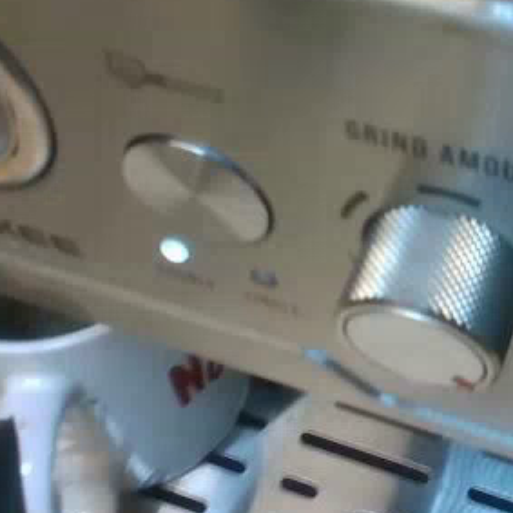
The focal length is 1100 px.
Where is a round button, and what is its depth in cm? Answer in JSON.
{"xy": [183, 178], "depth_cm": 12.8}
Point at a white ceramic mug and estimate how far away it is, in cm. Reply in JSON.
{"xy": [115, 412], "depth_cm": 29.4}
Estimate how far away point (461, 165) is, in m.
0.108
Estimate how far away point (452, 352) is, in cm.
11.4
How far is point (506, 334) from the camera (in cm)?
11.5
